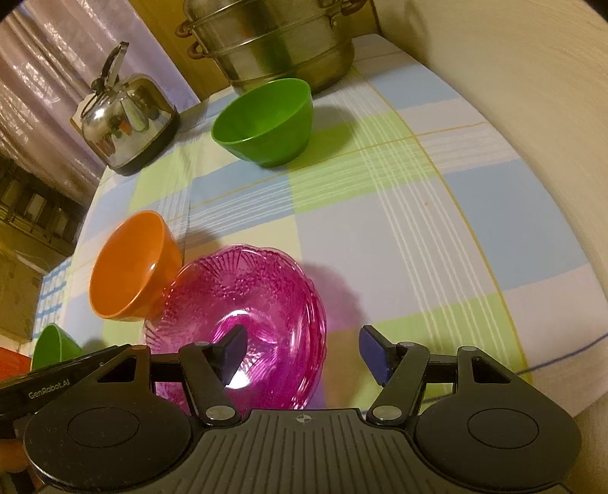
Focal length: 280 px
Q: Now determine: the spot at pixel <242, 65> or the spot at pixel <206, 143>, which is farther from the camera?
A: the spot at pixel <206, 143>
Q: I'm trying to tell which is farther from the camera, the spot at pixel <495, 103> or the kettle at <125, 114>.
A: the kettle at <125, 114>
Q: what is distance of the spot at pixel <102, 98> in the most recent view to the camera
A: 424 mm
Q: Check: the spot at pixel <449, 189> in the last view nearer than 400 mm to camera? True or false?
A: true
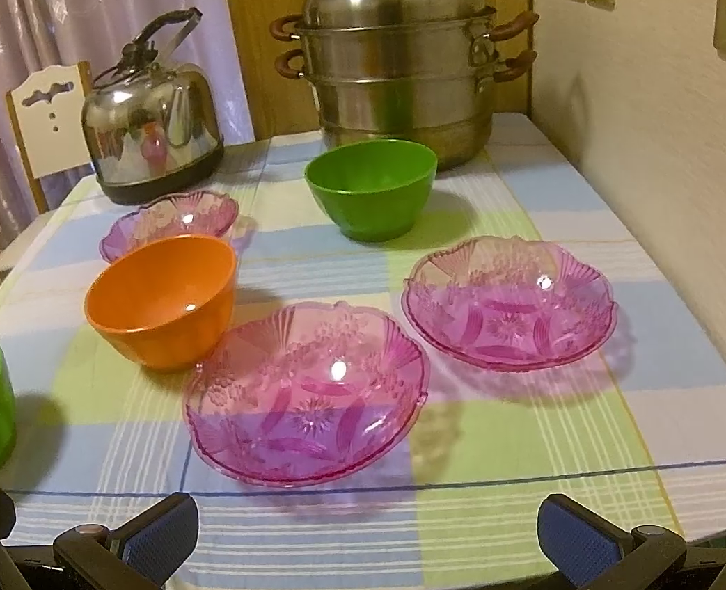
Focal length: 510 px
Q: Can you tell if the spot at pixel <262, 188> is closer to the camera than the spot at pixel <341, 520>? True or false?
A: false
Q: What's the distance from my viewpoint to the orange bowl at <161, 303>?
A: 503 mm
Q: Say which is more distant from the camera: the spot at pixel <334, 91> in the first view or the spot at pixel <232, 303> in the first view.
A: the spot at pixel <334, 91> in the first view
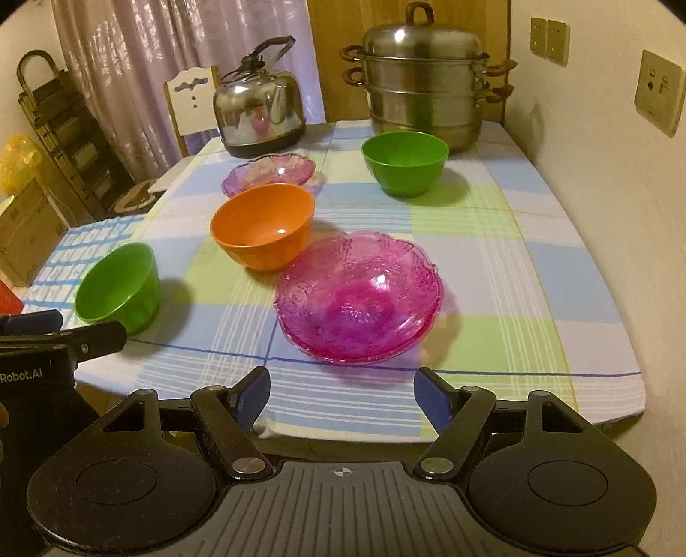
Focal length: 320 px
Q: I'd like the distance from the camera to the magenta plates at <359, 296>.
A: 380 mm
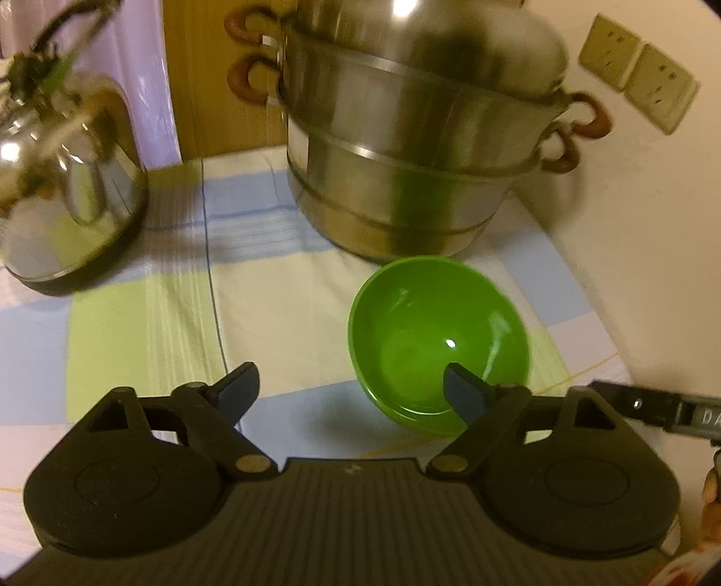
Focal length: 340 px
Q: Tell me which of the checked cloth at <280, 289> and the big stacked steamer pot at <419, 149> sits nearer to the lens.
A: the big stacked steamer pot
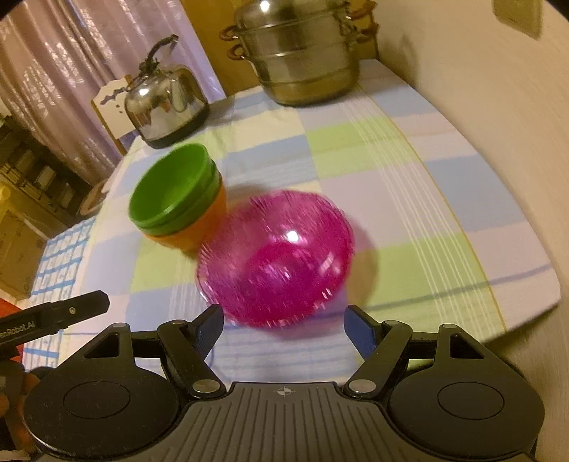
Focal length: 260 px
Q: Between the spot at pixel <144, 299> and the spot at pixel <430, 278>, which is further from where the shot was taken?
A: the spot at pixel <144, 299>
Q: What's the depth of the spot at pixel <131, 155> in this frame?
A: 708 mm
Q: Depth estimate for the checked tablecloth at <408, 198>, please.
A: 340 mm
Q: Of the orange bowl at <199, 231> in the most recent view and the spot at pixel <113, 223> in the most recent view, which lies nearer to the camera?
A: the orange bowl at <199, 231> in the most recent view
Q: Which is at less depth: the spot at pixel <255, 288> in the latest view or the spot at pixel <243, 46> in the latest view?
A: the spot at pixel <255, 288> in the latest view
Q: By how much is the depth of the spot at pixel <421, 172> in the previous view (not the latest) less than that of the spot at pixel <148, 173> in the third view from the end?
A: 1641 mm
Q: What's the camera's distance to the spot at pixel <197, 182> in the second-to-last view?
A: 396 mm
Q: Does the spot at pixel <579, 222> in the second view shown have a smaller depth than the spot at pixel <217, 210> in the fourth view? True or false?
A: false
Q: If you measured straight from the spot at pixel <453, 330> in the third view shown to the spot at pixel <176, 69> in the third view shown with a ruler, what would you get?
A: 1930 mm
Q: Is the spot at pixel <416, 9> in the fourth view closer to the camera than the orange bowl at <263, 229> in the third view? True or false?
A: true
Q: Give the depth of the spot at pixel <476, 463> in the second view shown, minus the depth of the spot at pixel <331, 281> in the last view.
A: 68 mm
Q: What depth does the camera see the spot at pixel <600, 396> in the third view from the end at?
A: 255 mm
